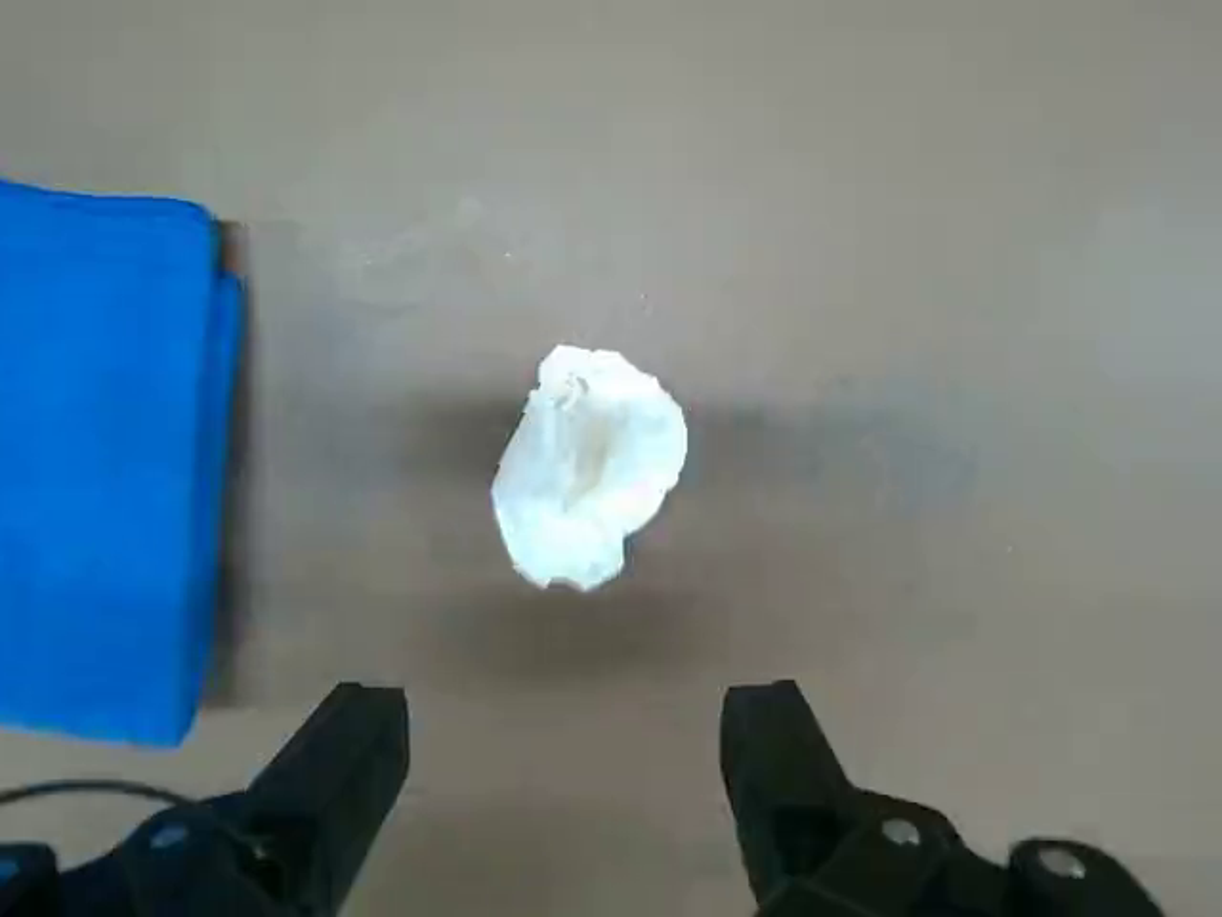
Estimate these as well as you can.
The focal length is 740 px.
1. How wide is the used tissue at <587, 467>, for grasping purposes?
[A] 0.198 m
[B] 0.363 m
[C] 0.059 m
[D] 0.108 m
C
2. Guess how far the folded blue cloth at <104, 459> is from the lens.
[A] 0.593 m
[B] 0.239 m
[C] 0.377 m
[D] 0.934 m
B
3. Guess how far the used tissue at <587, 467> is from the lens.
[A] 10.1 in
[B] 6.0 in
A
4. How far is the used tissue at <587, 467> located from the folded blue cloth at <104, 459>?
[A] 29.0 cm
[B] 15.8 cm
B
